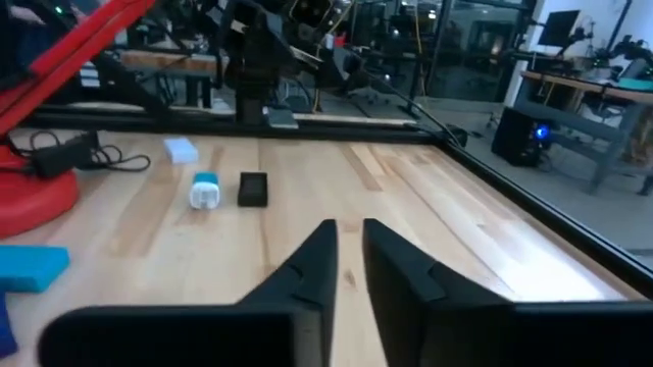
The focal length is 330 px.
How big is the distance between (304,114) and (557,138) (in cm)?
311.0

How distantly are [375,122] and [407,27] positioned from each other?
145.75 inches

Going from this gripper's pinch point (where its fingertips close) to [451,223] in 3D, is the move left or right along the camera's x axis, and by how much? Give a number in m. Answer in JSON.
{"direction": "right", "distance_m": 0.137}

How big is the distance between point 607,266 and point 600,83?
3.04m

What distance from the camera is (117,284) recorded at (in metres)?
0.25

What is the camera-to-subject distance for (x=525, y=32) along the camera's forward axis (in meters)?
3.75

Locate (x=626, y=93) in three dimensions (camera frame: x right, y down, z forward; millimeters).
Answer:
(2132, -621, 2337)

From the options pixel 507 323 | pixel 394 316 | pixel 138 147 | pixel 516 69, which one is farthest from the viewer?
pixel 516 69

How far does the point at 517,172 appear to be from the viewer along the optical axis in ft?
9.31

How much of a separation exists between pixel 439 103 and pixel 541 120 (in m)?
1.55

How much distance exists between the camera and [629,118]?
2.52 metres

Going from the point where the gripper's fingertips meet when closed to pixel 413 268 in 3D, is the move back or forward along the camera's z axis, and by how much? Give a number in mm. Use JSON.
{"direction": "back", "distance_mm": 38}

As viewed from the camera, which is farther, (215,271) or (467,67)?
(467,67)

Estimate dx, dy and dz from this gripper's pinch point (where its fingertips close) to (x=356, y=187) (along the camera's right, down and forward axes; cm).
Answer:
(3.1, -1.0, 34.4)

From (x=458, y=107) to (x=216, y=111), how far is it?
4211mm

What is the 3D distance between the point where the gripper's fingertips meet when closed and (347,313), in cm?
16.6

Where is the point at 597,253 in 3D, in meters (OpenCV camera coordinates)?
(0.291, 0.078, 0.354)

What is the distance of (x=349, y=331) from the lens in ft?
0.78

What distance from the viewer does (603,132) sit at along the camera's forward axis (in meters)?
2.66

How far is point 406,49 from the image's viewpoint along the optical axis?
398.0 centimetres

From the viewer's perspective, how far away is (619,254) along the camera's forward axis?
1.118ft

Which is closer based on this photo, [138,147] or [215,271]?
[215,271]

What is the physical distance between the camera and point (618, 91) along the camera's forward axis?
237.4cm

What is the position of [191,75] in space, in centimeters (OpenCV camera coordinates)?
(-57.8, -45.1, 142.6)

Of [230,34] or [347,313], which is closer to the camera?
[347,313]

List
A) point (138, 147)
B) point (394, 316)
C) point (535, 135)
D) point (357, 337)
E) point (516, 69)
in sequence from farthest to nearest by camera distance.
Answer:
point (516, 69)
point (535, 135)
point (138, 147)
point (357, 337)
point (394, 316)

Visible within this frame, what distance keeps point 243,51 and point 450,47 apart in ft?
14.13
